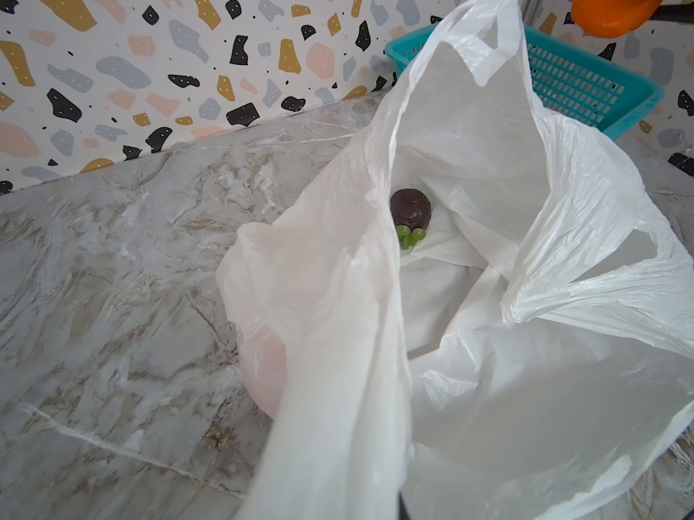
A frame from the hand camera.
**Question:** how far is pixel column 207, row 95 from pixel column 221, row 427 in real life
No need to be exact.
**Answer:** The vector from pixel column 221, row 427 to pixel column 207, row 95 has a length of 20 in.

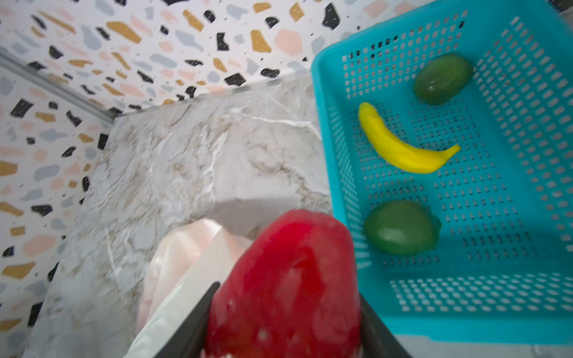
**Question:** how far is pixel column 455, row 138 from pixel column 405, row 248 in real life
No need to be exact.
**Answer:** The vector from pixel column 405, row 248 to pixel column 455, row 138 has a length of 7 in.

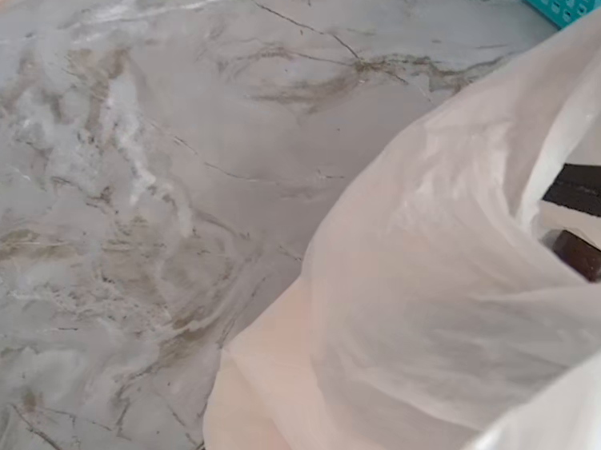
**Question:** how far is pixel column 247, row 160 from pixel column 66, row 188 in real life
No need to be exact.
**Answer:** The vector from pixel column 66, row 188 to pixel column 247, row 160 has a length of 5 in.

